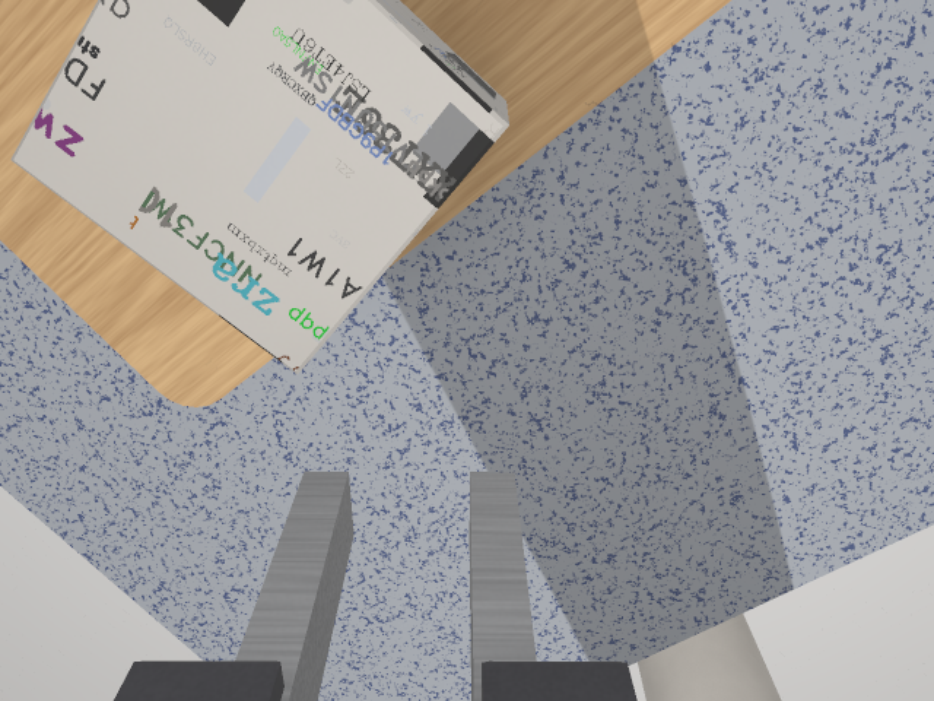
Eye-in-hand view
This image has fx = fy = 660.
> Would a move to the left bring the gripper in line with the box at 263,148?
[a] No
[b] Yes
b
> How much farther forward along the tool axis is the box than the fingertips?
0.013 metres
> distance left right from fingers to the point at 2,97?
[a] 0.133 metres right
[b] 0.133 metres left
b
> Give the horizontal offset in the image from the fingertips to the point at 148,130.
[a] 0.045 metres left
[b] 0.045 metres right
a
